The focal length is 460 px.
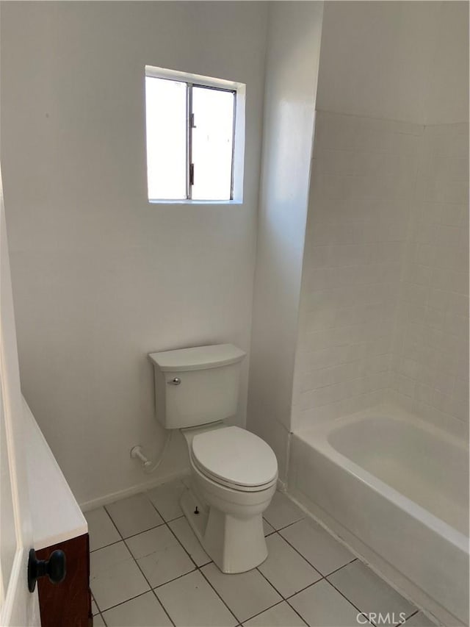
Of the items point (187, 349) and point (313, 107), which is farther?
point (187, 349)

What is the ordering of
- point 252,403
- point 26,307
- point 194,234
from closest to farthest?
1. point 26,307
2. point 194,234
3. point 252,403

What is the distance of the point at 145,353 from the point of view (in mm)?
2188

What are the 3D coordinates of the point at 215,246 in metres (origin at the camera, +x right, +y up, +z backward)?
(-0.09, 0.32, -2.24)

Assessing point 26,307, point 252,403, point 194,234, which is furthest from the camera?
point 252,403

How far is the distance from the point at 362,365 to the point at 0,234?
6.87 feet

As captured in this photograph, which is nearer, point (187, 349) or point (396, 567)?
point (396, 567)

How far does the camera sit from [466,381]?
7.15ft

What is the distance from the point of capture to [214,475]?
1.82 metres

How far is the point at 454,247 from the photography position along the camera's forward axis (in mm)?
2176

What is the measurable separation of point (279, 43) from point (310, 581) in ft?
7.50

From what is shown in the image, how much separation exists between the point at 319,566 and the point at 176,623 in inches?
24.8

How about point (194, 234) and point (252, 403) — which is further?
point (252, 403)

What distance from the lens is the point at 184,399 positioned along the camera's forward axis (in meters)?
2.13

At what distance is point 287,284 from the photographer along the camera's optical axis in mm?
2189

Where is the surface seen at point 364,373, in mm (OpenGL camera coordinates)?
(690, -321, -2461)

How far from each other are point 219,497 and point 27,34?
6.04ft

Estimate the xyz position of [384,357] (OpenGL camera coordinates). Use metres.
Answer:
(0.81, -0.24, -2.51)

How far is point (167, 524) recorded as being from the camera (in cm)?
214

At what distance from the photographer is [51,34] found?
1.66 metres

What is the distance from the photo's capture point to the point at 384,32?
195 centimetres

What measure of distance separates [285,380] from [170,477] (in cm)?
81

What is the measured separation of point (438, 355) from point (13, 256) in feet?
6.51
